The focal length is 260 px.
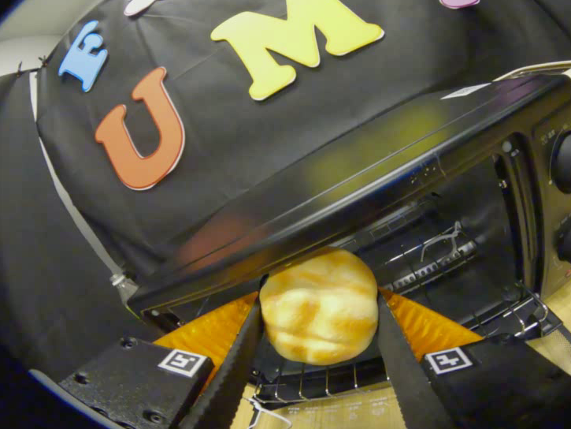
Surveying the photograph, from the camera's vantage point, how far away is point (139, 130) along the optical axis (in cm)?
57.2

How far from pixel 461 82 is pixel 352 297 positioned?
55.8 centimetres

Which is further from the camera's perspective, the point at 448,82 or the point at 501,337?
the point at 448,82

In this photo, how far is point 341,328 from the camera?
108mm

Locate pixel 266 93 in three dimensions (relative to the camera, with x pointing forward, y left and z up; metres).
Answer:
(0.488, 0.047, 0.290)

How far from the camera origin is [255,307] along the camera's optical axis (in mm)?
128

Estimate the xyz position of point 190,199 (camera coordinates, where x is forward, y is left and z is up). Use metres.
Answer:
(0.577, 0.225, 0.038)

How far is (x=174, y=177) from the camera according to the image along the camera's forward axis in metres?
0.575

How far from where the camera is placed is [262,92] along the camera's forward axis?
490mm

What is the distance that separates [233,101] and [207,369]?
56.3 cm

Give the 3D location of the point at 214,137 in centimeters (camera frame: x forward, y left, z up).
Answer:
(53.2, 16.1, 19.0)

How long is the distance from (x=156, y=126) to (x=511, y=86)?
0.682 metres

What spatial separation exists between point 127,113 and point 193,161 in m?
0.298

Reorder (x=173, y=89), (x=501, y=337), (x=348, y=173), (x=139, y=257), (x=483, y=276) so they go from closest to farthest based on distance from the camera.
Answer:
(x=501, y=337)
(x=348, y=173)
(x=483, y=276)
(x=173, y=89)
(x=139, y=257)

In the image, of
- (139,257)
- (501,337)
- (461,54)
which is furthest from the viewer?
(139,257)

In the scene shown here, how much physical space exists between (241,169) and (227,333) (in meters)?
0.467

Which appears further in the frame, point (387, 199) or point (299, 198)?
point (299, 198)

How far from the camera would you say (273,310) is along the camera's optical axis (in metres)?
0.119

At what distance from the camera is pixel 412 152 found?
0.090m

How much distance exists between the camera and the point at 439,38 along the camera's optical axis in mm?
354

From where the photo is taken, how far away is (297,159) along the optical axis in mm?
499
